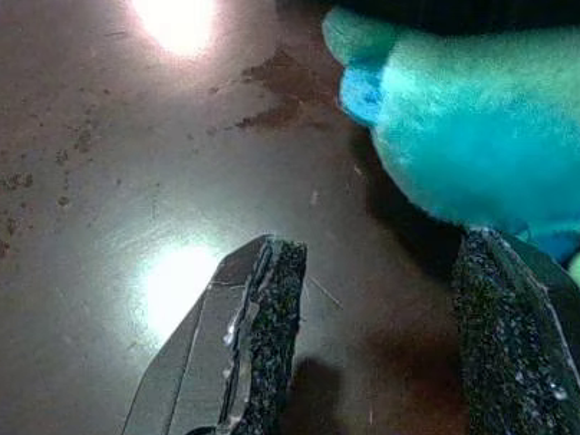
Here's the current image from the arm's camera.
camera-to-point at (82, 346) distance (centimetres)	13.4
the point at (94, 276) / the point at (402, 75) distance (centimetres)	8.7
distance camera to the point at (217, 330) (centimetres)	8.1
